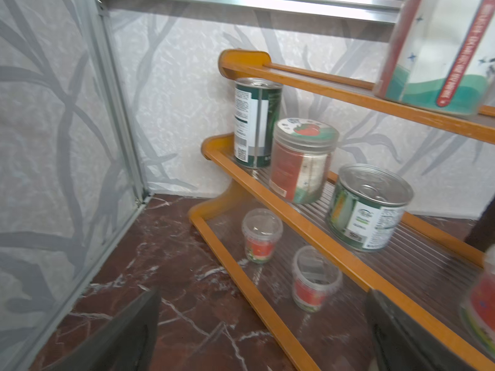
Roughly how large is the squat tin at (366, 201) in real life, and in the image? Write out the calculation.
Physical size ≈ 9.4 cm
Opposite edges: (344, 243), (383, 169)
Size in the image = √((383 − 344)² + (243 − 169)²) = 84 px
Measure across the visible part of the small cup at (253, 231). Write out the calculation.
Physical size ≈ 6.3 cm
Opposite edges: (241, 226), (276, 243)
Size in the image = √((276 − 241)² + (243 − 226)²) = 39 px
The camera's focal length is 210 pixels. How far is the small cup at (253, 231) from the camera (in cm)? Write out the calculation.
Depth = focal length × physical size ÷ size in the image = 210 × 6.3 ÷ 39 = 33.9 cm
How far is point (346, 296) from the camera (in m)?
0.350
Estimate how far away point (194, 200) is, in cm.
51.9
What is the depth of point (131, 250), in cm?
38.6
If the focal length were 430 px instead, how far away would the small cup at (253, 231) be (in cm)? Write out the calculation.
Depth = focal length × physical size ÷ size in the image = 430 × 6.3 ÷ 39 = 69.5 cm
